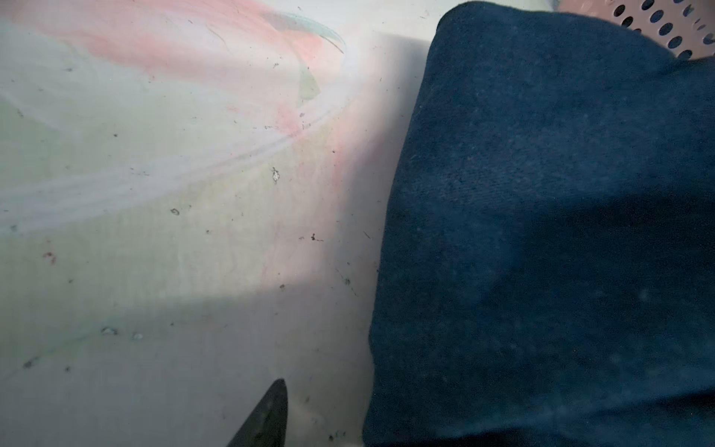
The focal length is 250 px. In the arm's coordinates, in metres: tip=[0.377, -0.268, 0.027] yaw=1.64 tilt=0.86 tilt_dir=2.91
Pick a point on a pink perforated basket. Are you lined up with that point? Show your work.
Pink perforated basket: at (649, 19)
Where the gripper would land if lowered vertically: (334, 379)
Error right in the image ≈ 0.256 m
Error up in the image ≈ 0.255 m
Image right, in the arm's axes = (cos(yaw), sin(yaw)) = (cos(1.64), sin(1.64)) = (-0.069, 0.998)
Image up, in the arm's axes = (-sin(yaw), cos(yaw)) = (-0.998, -0.069)
Move = error right * image right + error up * image up = 0.256 * (-0.069, 0.998) + 0.255 * (-0.998, -0.069) = (-0.272, 0.238) m
Goal = tip + move = (0.377, -0.268) + (-0.272, 0.238) = (0.105, -0.030) m
Distance to move = sqrt((-0.272)^2 + 0.238^2) = 0.361 m
Lined up (within 0.02 m)? 0.361 >= 0.02, so no
